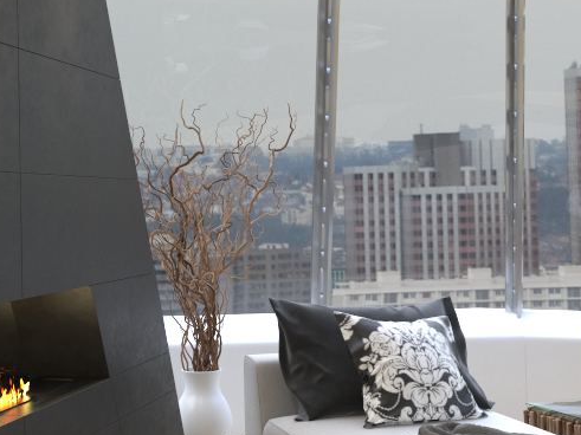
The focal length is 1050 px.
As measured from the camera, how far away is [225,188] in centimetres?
638

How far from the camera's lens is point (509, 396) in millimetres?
6646

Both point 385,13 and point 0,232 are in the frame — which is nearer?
point 0,232

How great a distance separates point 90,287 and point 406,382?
1581 mm

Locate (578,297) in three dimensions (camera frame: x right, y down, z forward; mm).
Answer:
(1845, 511, 7005)

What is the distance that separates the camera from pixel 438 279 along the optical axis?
7070 millimetres

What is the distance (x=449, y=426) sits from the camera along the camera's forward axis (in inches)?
178

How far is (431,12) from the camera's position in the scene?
21.4ft

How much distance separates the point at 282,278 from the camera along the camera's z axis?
6.93 meters

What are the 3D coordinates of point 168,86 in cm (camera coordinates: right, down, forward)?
(-75, -81, 644)

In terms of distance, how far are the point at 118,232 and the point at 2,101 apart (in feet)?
3.81

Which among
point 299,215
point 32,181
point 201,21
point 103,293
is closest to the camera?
point 32,181

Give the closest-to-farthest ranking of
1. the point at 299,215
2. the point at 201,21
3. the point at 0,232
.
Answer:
1. the point at 0,232
2. the point at 201,21
3. the point at 299,215

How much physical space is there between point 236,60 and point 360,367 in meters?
2.31

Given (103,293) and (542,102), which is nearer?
(103,293)

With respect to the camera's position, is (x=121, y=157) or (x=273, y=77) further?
(x=273, y=77)

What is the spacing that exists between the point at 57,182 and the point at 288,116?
2915mm

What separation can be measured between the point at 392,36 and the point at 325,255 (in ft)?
4.70

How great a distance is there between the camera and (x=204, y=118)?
6535 millimetres

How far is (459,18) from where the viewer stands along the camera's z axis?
6.56m

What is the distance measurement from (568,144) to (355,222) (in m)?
1.41

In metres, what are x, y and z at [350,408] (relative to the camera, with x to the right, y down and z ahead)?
(0.28, 0.90, 5.06)

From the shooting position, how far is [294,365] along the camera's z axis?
5.21 metres
